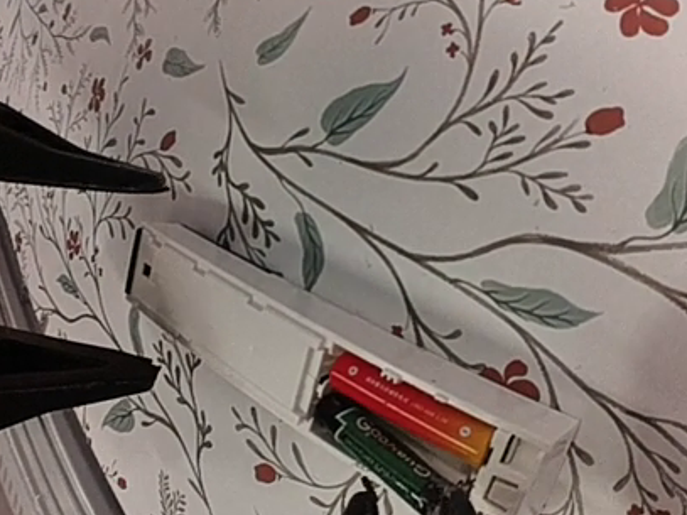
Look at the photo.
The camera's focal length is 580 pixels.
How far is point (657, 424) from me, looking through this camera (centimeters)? About 10.8 centimeters.
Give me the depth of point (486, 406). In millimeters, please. That's 114 millimeters.
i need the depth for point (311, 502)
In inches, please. It's about 6.7 inches away.
